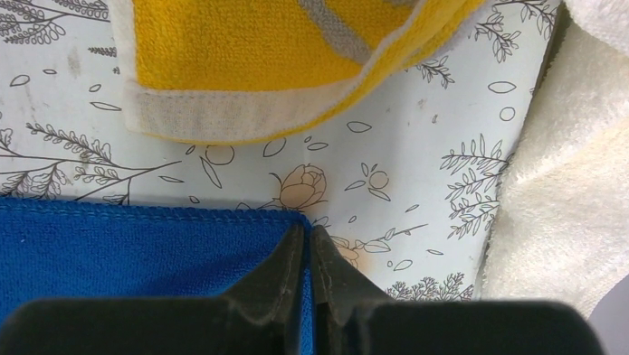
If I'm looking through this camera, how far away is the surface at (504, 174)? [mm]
Around 158 millimeters
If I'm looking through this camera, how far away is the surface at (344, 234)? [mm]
Around 158 millimeters
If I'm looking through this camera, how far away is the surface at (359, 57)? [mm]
Around 116 millimeters
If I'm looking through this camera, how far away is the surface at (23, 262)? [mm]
Around 134 millimeters
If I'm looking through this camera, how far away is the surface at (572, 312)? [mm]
Around 35 millimeters
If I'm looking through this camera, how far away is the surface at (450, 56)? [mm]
Around 137 millimeters
